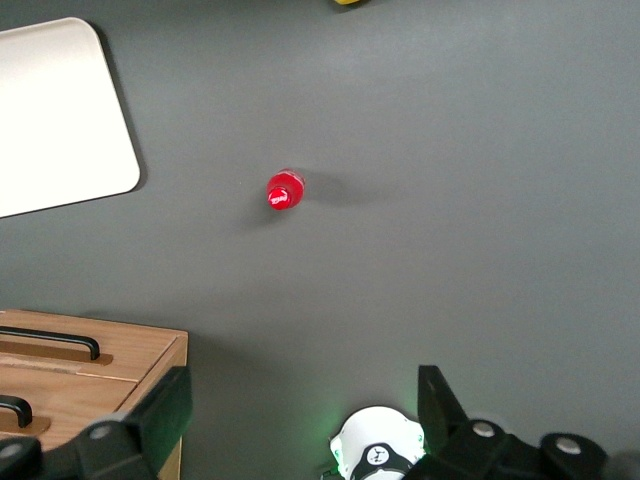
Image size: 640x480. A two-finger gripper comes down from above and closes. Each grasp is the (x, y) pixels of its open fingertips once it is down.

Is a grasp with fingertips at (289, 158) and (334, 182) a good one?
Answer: No

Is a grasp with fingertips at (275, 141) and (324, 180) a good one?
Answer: No

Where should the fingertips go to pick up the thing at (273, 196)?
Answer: [[267, 181], [301, 204]]

